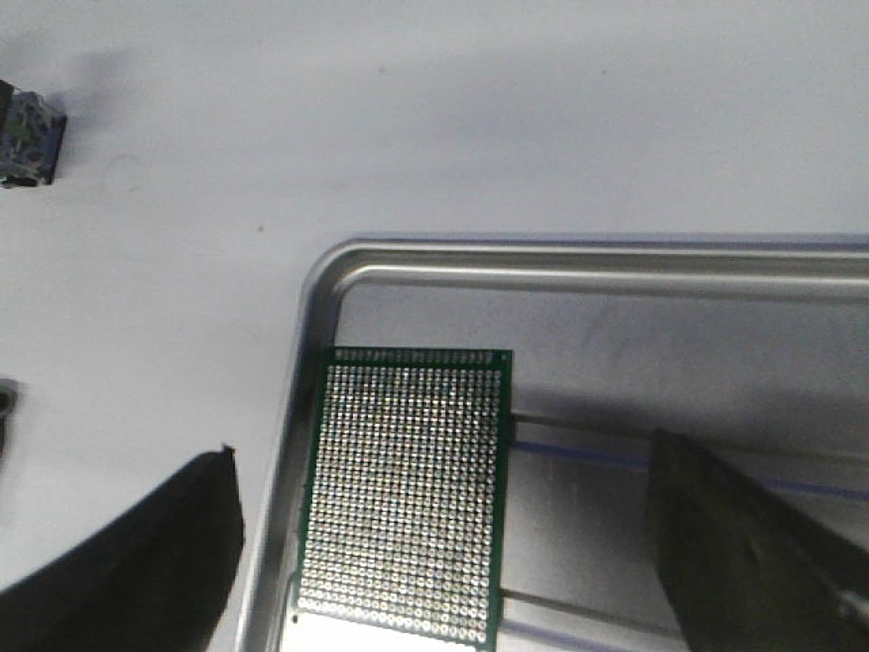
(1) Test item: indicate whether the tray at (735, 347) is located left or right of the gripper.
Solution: right
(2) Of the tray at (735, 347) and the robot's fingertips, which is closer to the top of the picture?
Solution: the tray at (735, 347)
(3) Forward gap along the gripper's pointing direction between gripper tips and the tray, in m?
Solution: 0.055
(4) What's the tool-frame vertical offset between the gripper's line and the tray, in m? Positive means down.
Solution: -0.004
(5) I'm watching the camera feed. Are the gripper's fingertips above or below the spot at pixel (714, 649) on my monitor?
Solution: above
